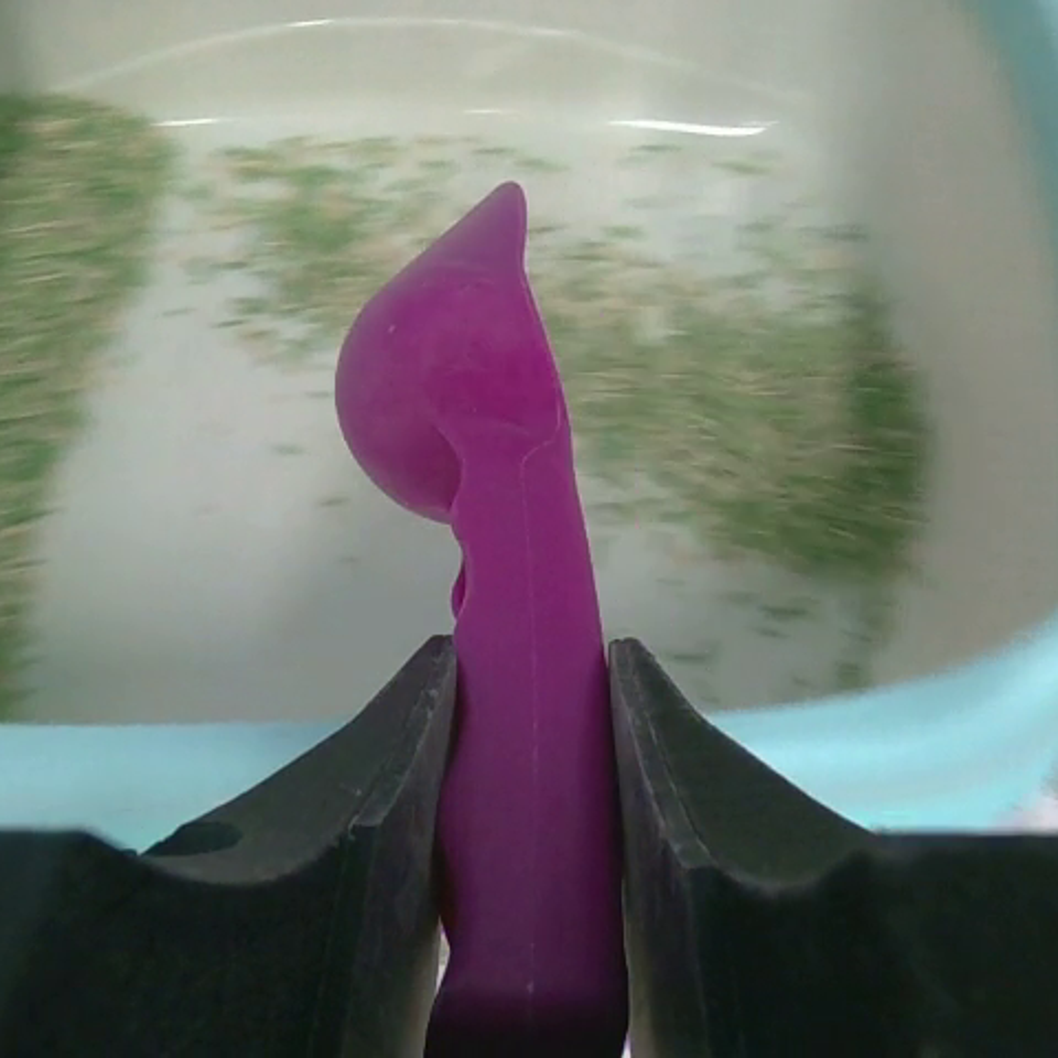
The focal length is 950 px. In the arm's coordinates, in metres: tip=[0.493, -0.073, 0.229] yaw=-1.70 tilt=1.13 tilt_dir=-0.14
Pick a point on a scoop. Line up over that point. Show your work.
Scoop: pixel (452, 402)
Going straight down, the gripper lands at: (537, 658)
Offset right in the picture: about -0.016 m
Offset up in the picture: about 0.050 m
Picture right, in the arm's axes = (cos(yaw), sin(yaw)) = (cos(-1.70), sin(-1.70)) = (-0.129, -0.992)
Picture up, in the arm's axes = (-sin(yaw), cos(yaw)) = (0.992, -0.129)
Move = offset right * picture right + offset up * picture up = -0.016 * (-0.129, -0.992) + 0.050 * (0.992, -0.129) = (0.052, 0.009) m
Goal = tip + move = (0.493, -0.073) + (0.052, 0.009) = (0.545, -0.064) m
Length of the move = sqrt(0.052^2 + 0.009^2) = 0.053 m
Lined up before the move (within 0.02 m)? 0.053 >= 0.02, so no
